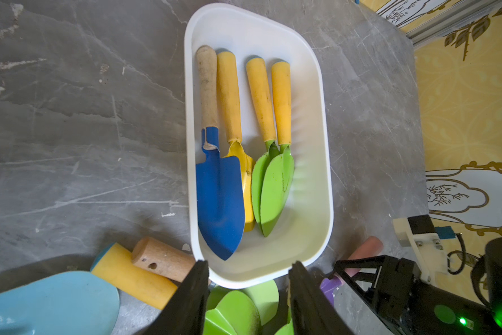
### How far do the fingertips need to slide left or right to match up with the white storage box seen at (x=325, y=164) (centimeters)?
9.6 centimeters right

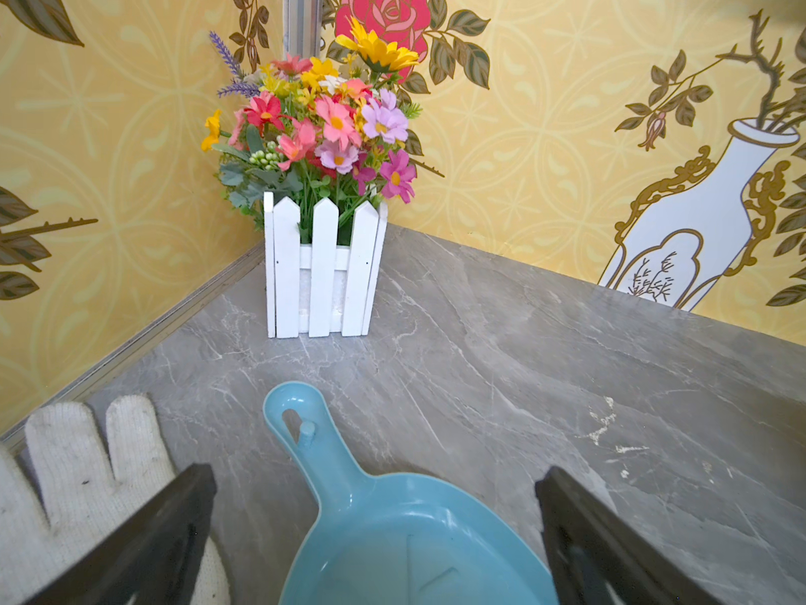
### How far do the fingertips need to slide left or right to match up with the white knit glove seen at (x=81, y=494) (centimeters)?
15.2 centimeters left

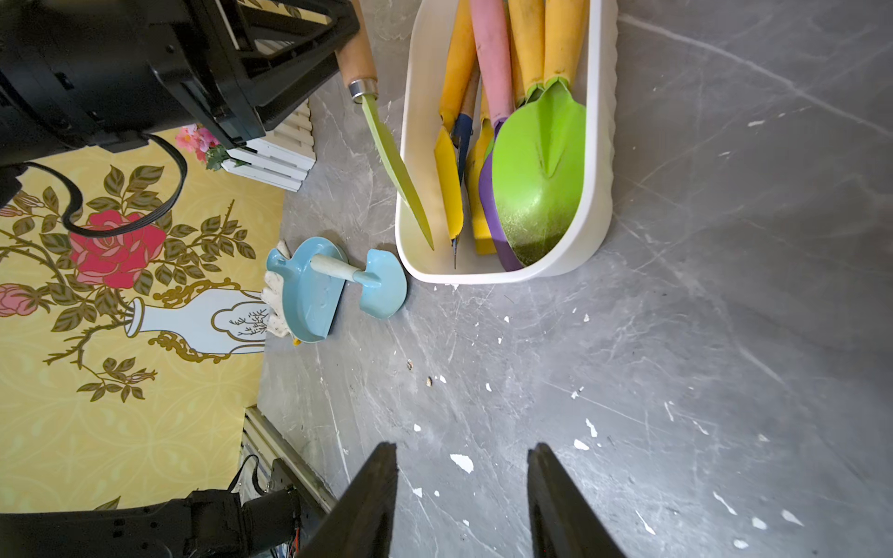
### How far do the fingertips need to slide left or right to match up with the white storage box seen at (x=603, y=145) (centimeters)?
8.0 centimeters right

